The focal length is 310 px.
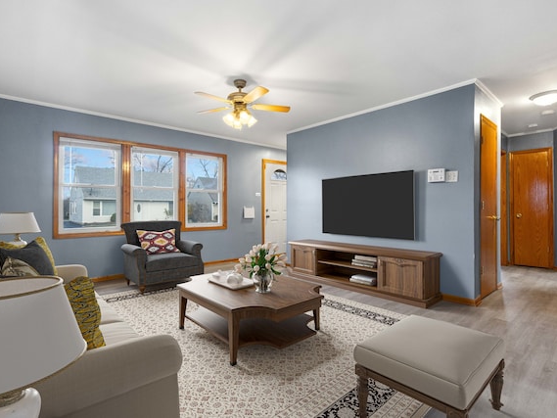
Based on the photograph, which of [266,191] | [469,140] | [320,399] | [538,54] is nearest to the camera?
[320,399]

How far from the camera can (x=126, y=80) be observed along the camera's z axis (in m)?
3.39

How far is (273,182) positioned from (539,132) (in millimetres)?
5025

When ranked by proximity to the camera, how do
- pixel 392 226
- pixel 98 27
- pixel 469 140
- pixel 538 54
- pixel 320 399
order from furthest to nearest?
pixel 392 226, pixel 469 140, pixel 538 54, pixel 98 27, pixel 320 399

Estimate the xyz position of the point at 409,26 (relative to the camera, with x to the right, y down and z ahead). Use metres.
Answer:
(1.02, -1.42, 2.45)

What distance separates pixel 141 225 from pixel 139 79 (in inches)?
83.0

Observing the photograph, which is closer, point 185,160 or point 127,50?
point 127,50

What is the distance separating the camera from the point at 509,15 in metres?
2.31

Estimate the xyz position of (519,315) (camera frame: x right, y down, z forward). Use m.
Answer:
(2.49, 1.10, 3.26)

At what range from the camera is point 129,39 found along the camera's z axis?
8.44 feet

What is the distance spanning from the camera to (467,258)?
11.6ft

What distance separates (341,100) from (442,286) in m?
2.64

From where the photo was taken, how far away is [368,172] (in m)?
4.53

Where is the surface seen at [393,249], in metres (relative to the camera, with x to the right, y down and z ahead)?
(1.49, 0.52, 4.07)

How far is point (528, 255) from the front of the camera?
5.78 meters

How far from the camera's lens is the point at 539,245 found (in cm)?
564

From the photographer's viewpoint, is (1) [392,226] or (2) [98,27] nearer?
(2) [98,27]

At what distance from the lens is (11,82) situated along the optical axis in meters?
3.44

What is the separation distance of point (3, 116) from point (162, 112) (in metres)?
1.92

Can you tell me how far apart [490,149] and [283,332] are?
3.47 metres

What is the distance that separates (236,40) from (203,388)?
8.66 feet

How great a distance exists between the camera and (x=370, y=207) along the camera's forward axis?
174 inches

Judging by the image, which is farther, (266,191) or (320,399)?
(266,191)
